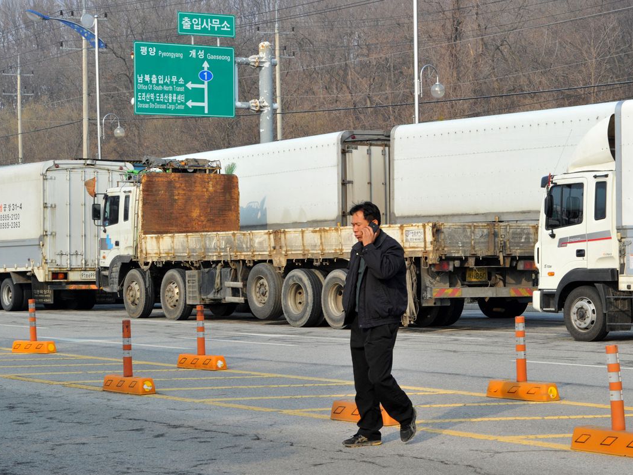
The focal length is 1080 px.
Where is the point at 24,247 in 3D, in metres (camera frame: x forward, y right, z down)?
(29.16, -7.87, 0.28)

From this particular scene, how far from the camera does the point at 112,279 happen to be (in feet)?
85.9

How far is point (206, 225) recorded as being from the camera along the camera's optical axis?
25.5 metres

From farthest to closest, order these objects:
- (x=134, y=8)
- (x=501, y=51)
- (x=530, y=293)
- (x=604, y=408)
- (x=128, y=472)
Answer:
1. (x=134, y=8)
2. (x=501, y=51)
3. (x=530, y=293)
4. (x=604, y=408)
5. (x=128, y=472)

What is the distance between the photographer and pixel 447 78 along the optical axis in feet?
175

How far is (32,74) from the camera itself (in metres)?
74.7

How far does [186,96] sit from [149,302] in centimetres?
913

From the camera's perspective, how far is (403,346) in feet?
55.9

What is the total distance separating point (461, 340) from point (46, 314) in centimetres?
1393

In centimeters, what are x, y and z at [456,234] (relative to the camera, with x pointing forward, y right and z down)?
(1888, 246, -5)

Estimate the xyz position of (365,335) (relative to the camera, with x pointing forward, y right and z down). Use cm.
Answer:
(833, 38, 75)

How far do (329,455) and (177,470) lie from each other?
1176mm

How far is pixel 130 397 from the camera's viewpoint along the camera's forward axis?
11457 millimetres

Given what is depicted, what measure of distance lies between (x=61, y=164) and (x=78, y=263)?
2.68 meters

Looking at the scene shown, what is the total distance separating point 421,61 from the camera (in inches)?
2181

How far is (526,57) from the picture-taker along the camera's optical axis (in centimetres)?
5197

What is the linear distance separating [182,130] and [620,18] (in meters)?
30.3

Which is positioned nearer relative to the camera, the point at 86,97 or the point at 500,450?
the point at 500,450

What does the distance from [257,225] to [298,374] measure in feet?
46.4

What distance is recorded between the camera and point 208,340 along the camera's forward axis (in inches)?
737

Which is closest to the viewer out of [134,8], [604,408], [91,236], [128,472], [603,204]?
[128,472]

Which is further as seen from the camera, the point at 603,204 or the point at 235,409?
the point at 603,204

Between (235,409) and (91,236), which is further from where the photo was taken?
(91,236)
